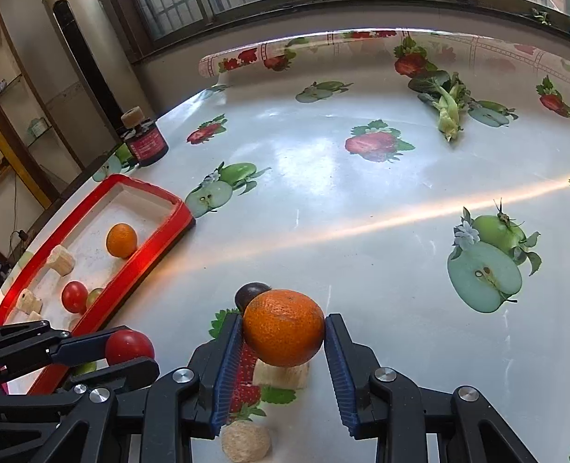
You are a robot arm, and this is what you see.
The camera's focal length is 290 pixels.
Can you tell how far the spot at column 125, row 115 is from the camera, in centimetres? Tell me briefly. 35.3 cm.
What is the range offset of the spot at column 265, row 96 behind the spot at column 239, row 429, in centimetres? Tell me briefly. I'd say 34.5 cm.
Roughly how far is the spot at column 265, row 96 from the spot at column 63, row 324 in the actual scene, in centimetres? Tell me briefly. Just about 46.0 cm.
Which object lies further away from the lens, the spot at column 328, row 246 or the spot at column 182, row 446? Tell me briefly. Probably the spot at column 328, row 246.
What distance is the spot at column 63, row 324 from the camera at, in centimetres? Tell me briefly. Around 22.5 cm.
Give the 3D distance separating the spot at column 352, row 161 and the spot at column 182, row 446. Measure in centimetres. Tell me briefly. I'd say 27.4 cm.
